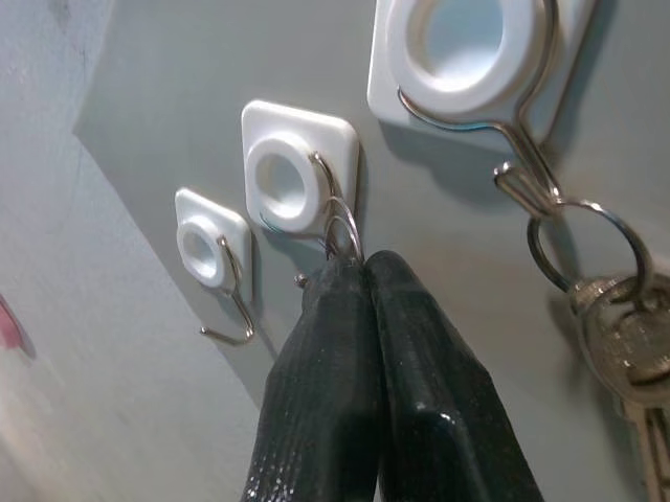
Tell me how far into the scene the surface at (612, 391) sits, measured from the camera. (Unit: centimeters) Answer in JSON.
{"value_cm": 8.6}
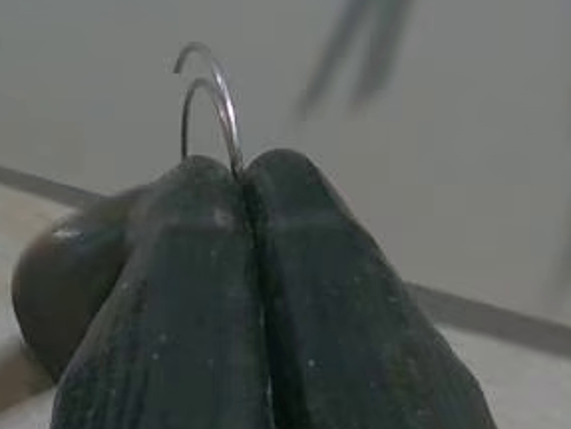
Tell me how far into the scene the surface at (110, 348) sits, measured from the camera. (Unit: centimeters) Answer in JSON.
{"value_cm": 6.4}
